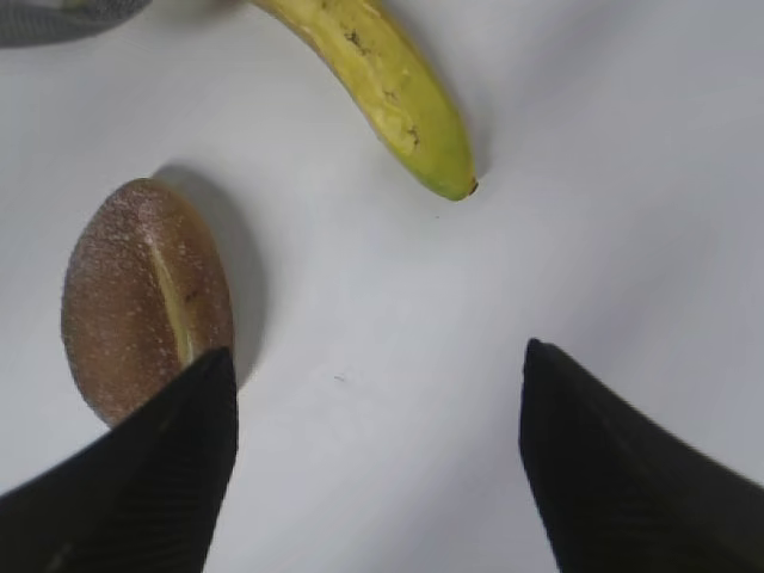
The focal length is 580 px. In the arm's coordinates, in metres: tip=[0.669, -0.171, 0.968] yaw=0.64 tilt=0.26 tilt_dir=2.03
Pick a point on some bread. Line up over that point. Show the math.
Bread: at (147, 301)
Where the gripper would land: (355, 257)
Gap right in the image ~ -0.086 m
Gap up in the image ~ -0.010 m
Image right, in the arm's axes = (cos(yaw), sin(yaw)) = (cos(0.64), sin(0.64)) = (0.802, 0.597)
Image up, in the arm's axes = (-sin(yaw), cos(yaw)) = (-0.597, 0.802)
Move = gap right * image right + gap up * image up = -0.086 * (0.802, 0.597) + (-0.010) * (-0.597, 0.802) = (-0.063, -0.059) m
Goal = tip + move = (0.669, -0.171) + (-0.063, -0.059) = (0.606, -0.230) m
Distance to move = sqrt((-0.063)**2 + (-0.059)**2) = 0.086 m
Lined up to begin with (within 0.02 m)? 0.086 >= 0.02, so no
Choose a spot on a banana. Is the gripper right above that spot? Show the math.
Banana: at (353, 35)
Where the gripper would land: (355, 257)
Gap right in the image ~ 0.000 m
Gap up in the image ~ 0.100 m
Image right, in the arm's axes = (cos(yaw), sin(yaw)) = (cos(0.64), sin(0.64)) = (0.802, 0.597)
Image up, in the arm's axes = (-sin(yaw), cos(yaw)) = (-0.597, 0.802)
Move = gap right * image right + gap up * image up = 0.000 * (0.802, 0.597) + 0.100 * (-0.597, 0.802) = (-0.060, 0.080) m
Goal = tip + move = (0.669, -0.171) + (-0.060, 0.080) = (0.609, -0.091) m
Distance to move = sqrt((-0.060)**2 + 0.080**2) = 0.100 m
Lined up (within 0.02 m)? 0.100 >= 0.02, so no
